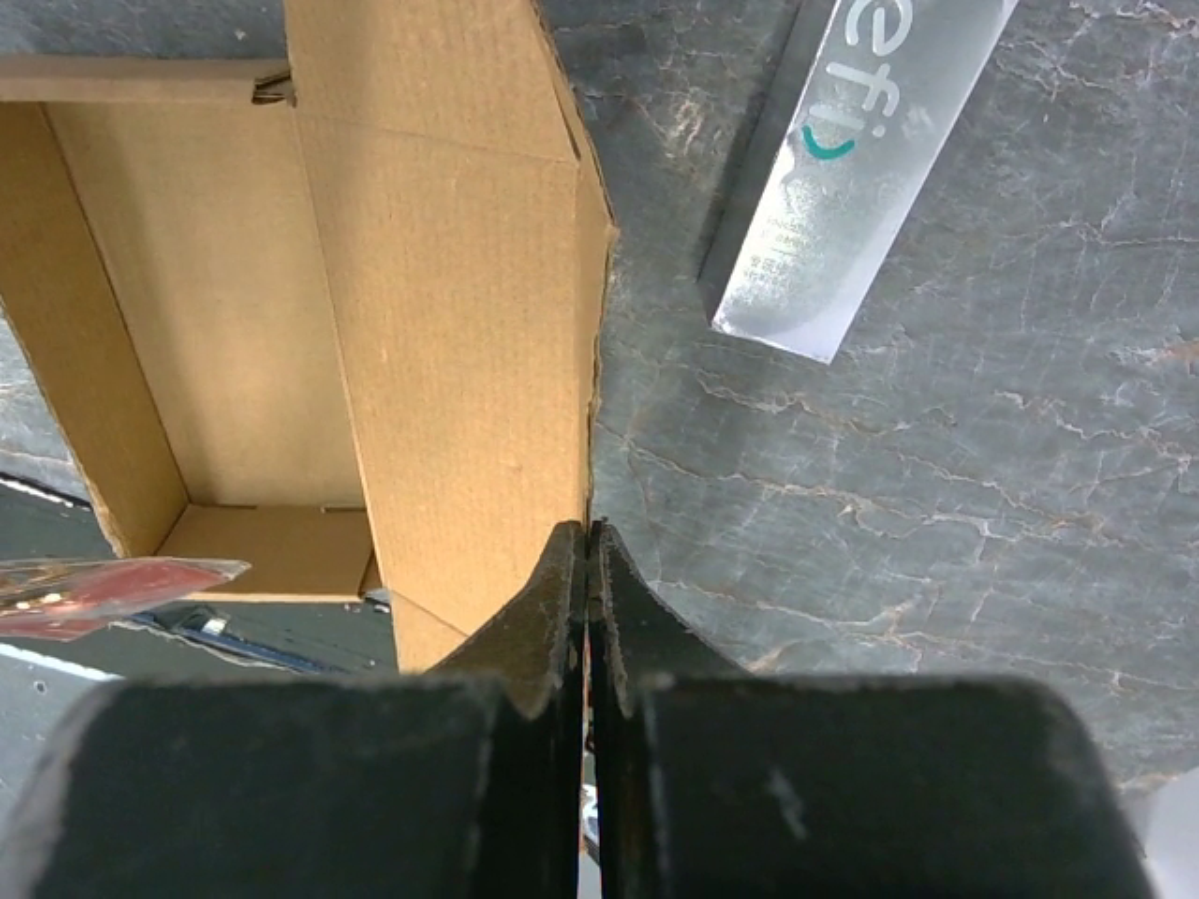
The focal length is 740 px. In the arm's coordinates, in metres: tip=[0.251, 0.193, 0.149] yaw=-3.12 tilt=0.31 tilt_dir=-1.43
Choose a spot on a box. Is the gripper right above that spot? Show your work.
Box: at (875, 75)
Going straight down, the gripper lands at: (590, 443)
Error right in the picture ≈ 0.073 m
Error up in the picture ≈ 0.075 m
Picture right, in the arm's axes = (cos(yaw), sin(yaw)) = (cos(-3.12), sin(-3.12)) = (-1.000, -0.022)
Picture up, in the arm's axes = (-sin(yaw), cos(yaw)) = (0.022, -1.000)
Move = error right × picture right + error up × picture up = 0.073 × (-1.000, -0.022) + 0.075 × (0.022, -1.000) = (-0.071, -0.077) m
Goal = tip + move = (0.251, 0.193) + (-0.071, -0.077) = (0.180, 0.116) m
Length of the move = √((-0.071)² + (-0.077)²) = 0.105 m
Lined up (within 0.02 m)? 0.105 ≥ 0.02, so no
